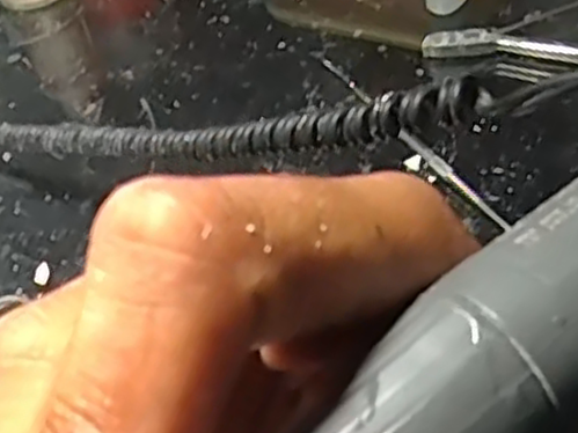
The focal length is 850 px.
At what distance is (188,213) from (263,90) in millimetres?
330

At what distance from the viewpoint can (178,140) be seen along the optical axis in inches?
10.52

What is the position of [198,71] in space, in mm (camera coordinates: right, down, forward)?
(-46, -74, 432)

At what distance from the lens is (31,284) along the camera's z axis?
1.149 feet

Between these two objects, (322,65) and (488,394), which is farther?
(322,65)

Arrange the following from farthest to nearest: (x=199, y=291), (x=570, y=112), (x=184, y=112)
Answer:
(x=184, y=112) → (x=570, y=112) → (x=199, y=291)

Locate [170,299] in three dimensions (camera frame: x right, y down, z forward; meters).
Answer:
(-0.012, 0.008, 0.089)

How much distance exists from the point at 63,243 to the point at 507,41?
0.23 meters

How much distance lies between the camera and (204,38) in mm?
455

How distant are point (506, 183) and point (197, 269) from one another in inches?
11.14

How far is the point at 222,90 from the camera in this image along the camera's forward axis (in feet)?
1.37

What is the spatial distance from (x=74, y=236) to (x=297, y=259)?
0.934ft

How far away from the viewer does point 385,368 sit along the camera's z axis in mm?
103

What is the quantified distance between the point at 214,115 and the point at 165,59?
0.06 m

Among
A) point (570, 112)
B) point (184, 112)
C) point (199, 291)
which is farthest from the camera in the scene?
point (184, 112)

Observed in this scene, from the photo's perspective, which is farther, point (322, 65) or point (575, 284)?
point (322, 65)

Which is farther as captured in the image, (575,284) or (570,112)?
(570,112)

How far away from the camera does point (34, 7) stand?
0.50 meters

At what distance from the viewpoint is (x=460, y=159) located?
1.195ft

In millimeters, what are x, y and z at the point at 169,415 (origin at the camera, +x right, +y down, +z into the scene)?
(-12, 20, 90)

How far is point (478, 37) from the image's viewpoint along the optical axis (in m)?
0.41

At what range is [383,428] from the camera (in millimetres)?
97
